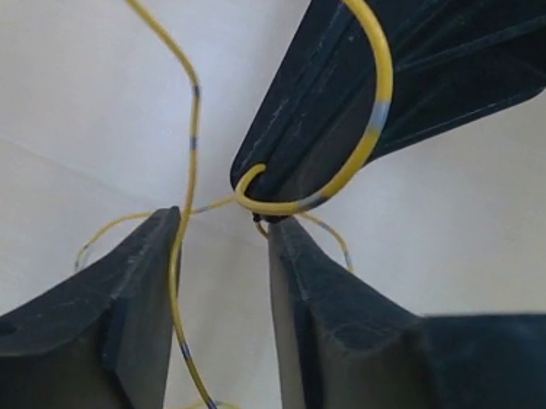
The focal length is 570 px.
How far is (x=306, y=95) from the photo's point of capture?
0.103m

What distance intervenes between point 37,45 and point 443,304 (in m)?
0.228

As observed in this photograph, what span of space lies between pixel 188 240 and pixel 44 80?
0.101m

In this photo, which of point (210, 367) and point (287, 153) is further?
point (210, 367)

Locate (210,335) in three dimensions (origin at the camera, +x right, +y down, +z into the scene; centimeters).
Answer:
(-2.7, 5.7, 25.2)

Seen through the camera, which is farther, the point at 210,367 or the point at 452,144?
the point at 452,144

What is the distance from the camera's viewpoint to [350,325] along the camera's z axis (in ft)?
0.252

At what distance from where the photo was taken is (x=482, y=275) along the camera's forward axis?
283 mm

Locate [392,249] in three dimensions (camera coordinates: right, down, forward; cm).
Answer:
(5.6, 2.1, 27.6)

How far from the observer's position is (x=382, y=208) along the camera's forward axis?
10.99 inches

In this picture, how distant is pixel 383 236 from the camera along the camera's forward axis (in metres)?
0.276

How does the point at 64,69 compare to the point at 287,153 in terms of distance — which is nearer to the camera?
the point at 287,153

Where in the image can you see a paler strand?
[108,226]

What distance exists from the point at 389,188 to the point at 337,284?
19.3 cm

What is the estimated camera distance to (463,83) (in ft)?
0.420

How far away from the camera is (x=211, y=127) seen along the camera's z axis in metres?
0.270

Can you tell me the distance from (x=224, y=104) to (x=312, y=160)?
0.577 ft

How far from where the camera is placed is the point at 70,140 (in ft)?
0.837
